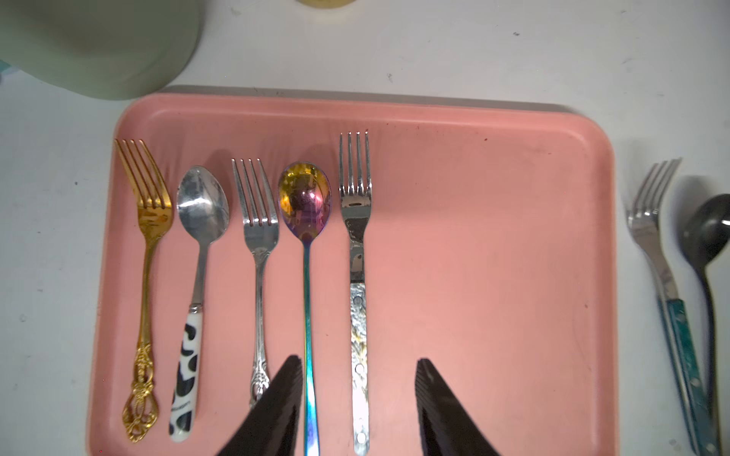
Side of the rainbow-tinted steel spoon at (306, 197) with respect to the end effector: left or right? Left, I think.
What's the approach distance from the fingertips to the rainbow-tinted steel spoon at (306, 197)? Roughly 4.3 inches ahead of the tips.
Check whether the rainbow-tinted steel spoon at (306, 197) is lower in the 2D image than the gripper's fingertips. No.
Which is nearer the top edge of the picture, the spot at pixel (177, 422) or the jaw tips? The jaw tips are closer to the top edge than the spot at pixel (177, 422).
